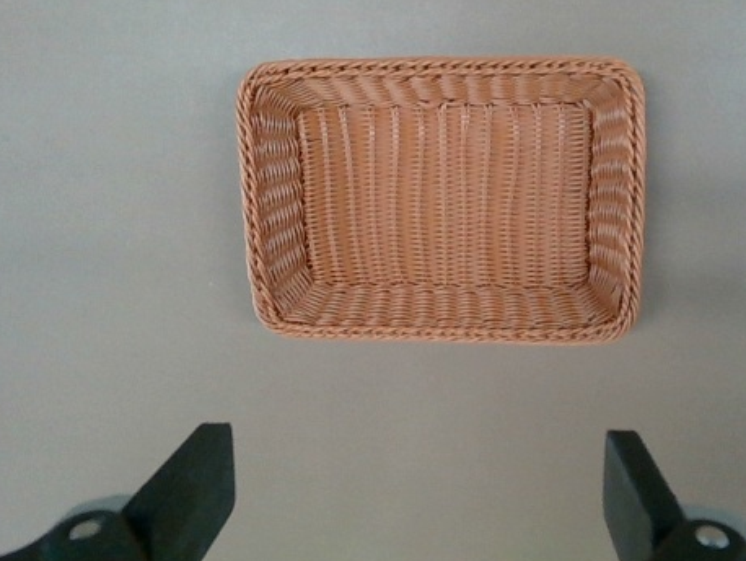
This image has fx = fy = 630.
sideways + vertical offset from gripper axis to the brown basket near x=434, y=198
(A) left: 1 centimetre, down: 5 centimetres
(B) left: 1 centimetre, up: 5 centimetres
B
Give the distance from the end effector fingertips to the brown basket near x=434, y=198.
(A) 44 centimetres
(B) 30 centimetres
A
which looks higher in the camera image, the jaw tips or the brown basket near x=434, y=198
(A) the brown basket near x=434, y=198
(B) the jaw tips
A
